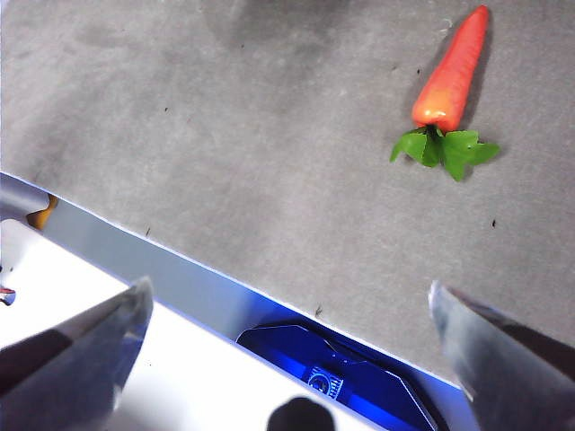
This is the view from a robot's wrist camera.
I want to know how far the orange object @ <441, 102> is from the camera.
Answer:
33.9cm
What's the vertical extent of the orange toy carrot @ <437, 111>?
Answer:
4.8cm
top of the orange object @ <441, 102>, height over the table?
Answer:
3.7cm
